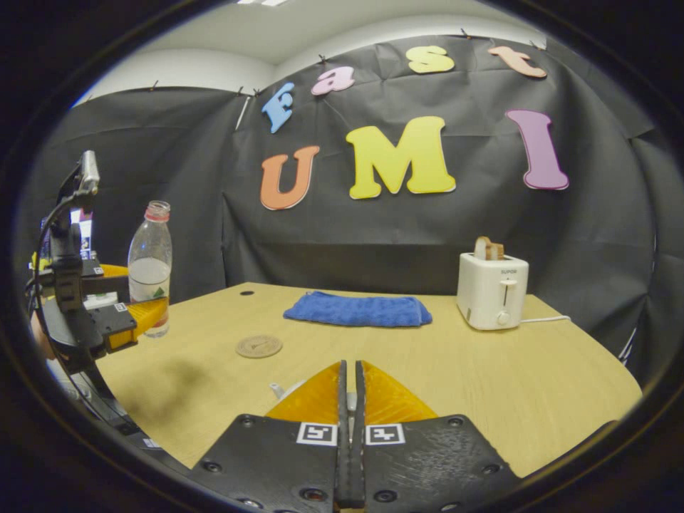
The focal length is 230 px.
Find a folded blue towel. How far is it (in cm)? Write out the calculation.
Position in the image: (357, 311)
Edges: (292, 306), (430, 314)
Span in pixels = √((430 - 292)² + (314 - 306)²) = 138 px
Physical span ≈ 35.6 cm
Depth = focal length · physical span / span in pixels = 230 · 35.6 / 138 = 59.3 cm
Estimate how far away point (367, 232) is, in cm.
81.7
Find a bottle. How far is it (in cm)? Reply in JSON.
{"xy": [149, 271], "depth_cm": 18.6}
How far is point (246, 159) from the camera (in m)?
1.145
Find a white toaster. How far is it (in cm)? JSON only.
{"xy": [491, 291], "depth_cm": 41.7}
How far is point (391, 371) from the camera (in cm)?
33.3
